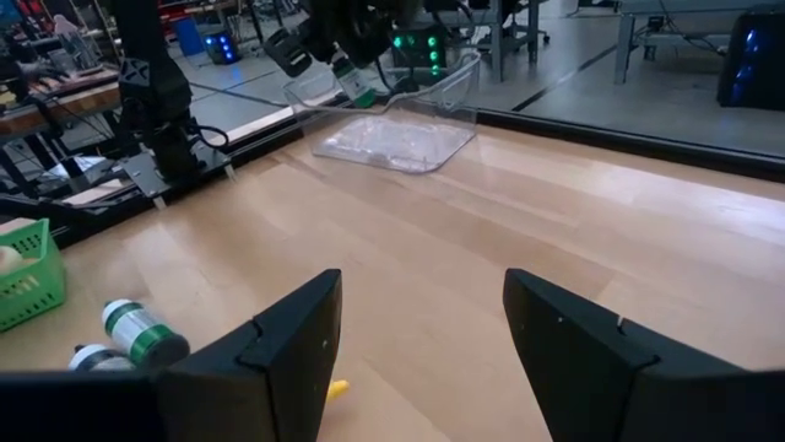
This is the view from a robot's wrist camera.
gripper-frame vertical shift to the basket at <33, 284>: Down: 137 mm
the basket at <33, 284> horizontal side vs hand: Left
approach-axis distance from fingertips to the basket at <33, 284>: 234 mm
